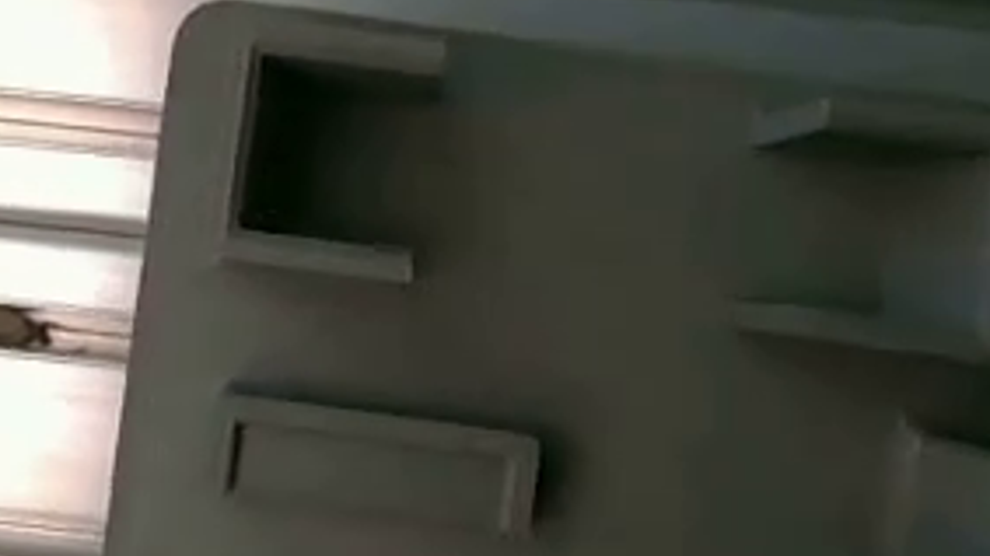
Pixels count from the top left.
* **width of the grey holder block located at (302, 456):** 0.7 inches.
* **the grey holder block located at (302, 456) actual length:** 2.2 inches.
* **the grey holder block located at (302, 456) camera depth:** 9.7 inches.
